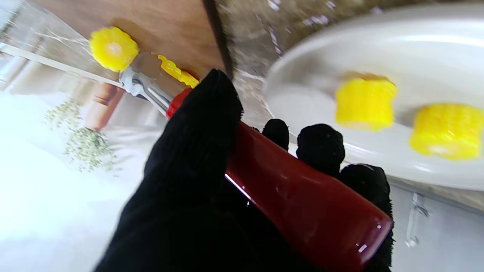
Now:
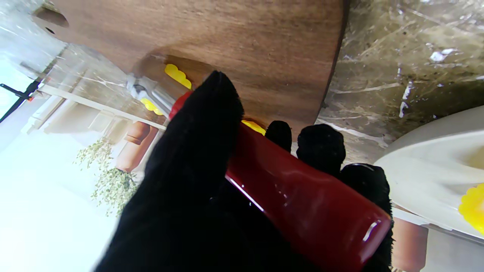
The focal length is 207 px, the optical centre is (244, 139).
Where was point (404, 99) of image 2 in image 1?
[275, 45]
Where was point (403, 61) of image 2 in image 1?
[256, 9]
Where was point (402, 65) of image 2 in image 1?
[258, 14]
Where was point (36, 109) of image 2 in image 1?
[0, 70]
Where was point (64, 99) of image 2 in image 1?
[27, 59]
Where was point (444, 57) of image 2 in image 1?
[279, 6]
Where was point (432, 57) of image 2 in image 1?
[272, 6]
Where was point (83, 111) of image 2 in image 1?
[48, 71]
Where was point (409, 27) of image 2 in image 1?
out of view
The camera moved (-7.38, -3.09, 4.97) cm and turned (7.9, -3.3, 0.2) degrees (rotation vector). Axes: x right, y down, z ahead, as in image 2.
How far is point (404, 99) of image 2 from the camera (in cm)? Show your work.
Same point in image 1: (275, 45)
Lens distortion: small
With the camera's turn undone = (275, 45) rotated by (-7.9, 3.3, -0.2) degrees = (285, 77)
Shift in x = 285 - 404 = -119 px
Pixels from centre = 285 - 244 = 41 px
Depth = (focal length × move right - pixels from centre × move ahead) / shift = (207 × (-7.38) - 41 × 4.97) / (-119) = (-1527.66 - 203.77) / (-119) = -1731.43 / (-119) = 14.5 cm
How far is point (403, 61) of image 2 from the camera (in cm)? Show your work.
Same point in image 1: (256, 9)
Lens distortion: small
With the camera's turn undone = (256, 9) rotated by (-7.9, 3.3, -0.2) degrees = (266, 45)
Shift in x = 266 - 403 = -137 px
Pixels from centre = 266 - 244 = 22 px
Depth = (focal length × move right - pixels from centre × move ahead) / shift = (207 × (-7.38) - 22 × 4.97) / (-137) = (-1527.66 - 109.34) / (-137) = -1637 / (-137) = 11.9 cm
